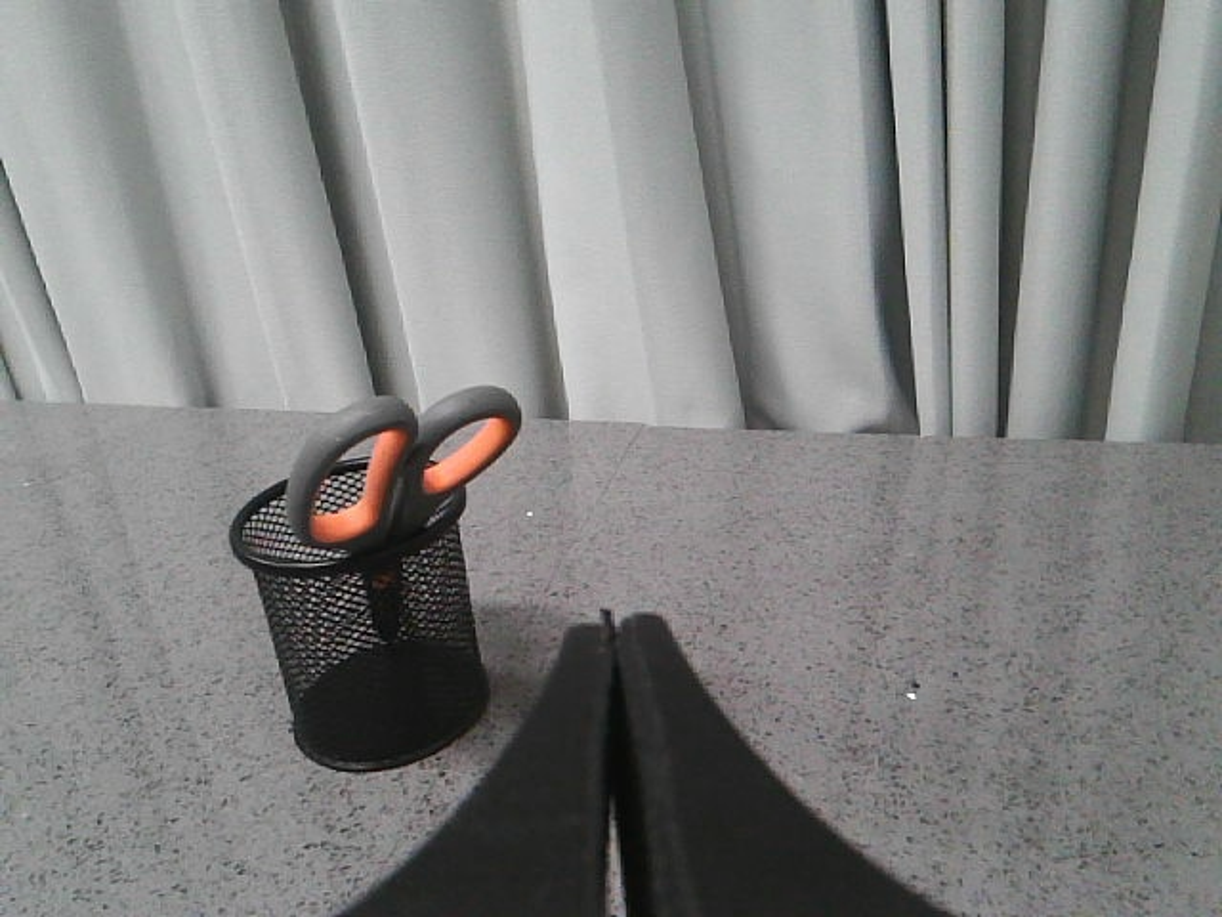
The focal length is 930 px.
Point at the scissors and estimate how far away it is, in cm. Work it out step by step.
Pixel: (409, 486)
Opposite edges: (303, 539), (467, 388)
Size in pixels = √((467 - 303)² + (539 - 388)²) = 223 px
True size ≈ 7.4 cm
Depth = focal length · true size / size in pixels = 930 · 7.4 / 223 = 30.9 cm
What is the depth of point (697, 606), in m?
0.452
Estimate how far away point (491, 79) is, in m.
0.629
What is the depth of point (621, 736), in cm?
8.8
